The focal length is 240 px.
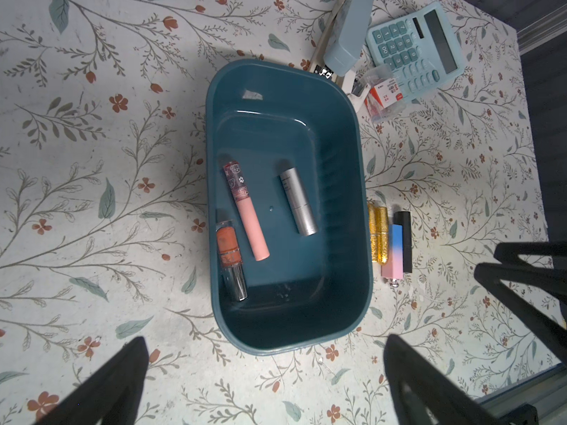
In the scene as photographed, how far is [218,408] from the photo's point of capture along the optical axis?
23.2 centimetres

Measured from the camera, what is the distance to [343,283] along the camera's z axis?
0.916 feet

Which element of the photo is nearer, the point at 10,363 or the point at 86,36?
the point at 10,363

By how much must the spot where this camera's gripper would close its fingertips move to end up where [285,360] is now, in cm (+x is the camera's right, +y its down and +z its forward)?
(1.0, 10.6, 17.5)

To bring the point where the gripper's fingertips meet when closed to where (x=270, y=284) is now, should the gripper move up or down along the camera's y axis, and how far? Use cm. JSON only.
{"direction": "down", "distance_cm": 2.5}

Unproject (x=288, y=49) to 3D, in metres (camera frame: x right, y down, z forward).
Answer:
(0.005, -0.203, 0.318)

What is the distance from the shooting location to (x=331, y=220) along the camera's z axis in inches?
11.57

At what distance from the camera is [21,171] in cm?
18.1

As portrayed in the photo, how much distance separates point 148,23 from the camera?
24.0 centimetres

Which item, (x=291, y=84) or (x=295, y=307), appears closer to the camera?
(x=291, y=84)

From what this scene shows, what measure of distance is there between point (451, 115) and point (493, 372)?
423mm

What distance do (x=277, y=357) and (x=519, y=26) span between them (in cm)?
88.2

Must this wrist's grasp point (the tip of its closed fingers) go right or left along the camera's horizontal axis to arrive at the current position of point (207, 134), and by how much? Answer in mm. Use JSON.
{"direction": "left", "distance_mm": 54}

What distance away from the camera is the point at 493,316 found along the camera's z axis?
17.83 inches

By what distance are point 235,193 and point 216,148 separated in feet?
0.17

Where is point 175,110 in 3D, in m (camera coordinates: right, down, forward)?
(-0.115, -0.101, 0.243)

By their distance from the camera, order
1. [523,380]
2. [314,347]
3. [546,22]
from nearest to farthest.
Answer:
[314,347], [523,380], [546,22]

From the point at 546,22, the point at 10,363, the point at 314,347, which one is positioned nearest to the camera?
the point at 10,363

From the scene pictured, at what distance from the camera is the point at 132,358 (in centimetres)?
8.0

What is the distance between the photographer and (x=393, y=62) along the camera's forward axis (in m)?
0.39

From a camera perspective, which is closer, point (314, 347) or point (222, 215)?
point (222, 215)

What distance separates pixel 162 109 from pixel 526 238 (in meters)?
0.70

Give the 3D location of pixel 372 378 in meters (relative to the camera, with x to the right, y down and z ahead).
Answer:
(0.114, 0.202, 0.321)

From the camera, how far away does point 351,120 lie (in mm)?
265

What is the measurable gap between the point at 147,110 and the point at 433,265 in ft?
1.46

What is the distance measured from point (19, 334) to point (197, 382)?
15.1 cm

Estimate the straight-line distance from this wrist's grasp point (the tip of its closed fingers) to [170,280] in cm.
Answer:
16.6
